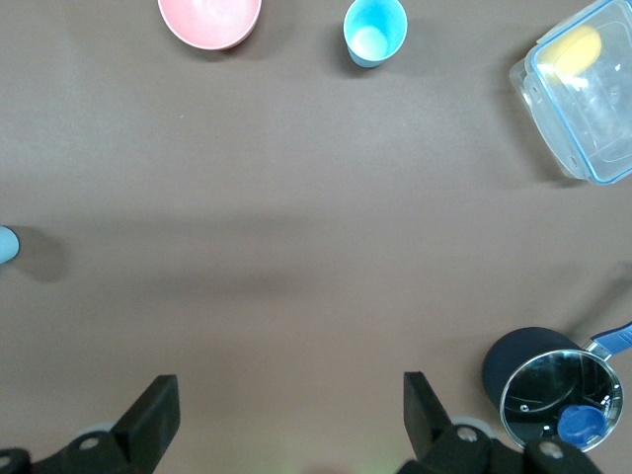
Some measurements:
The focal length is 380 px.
Operator: For this image, is the camera closer to the spot at pixel (292, 65) or not, when compared with the spot at pixel (107, 392)? Reply YES or NO.
Robot: YES
Operator: For this image, is the camera closer to the spot at pixel (116, 329) or not, when compared with the spot at pixel (588, 374)? Reply YES or NO.
Robot: NO
Operator: How far from the camera would you say the spot at pixel (244, 314) is, in centimetres?
Robot: The spot at pixel (244, 314) sits about 62.0 centimeters away.
Operator: From the spot at pixel (107, 392), how far is the spot at pixel (116, 329), in centimetres?
Robot: It's about 12.2 centimeters.
Operator: Can you estimate how far the spot at pixel (54, 236) is from the spot at pixel (588, 374), in centimetres?
Robot: 83.7 centimeters or so.
Operator: What's the as-the-crow-flies distance from the spot at pixel (250, 233) to the spot at pixel (292, 65), in centimetres?
Robot: Estimated: 25.4 centimeters.
Operator: What's the camera's distance to the spot at pixel (250, 233), in centimetres?
Robot: Depth: 59.3 centimeters.
Operator: How far off is the spot at pixel (54, 236) from whoever took this picture, in centimetres?
Robot: Depth: 60.4 centimeters.
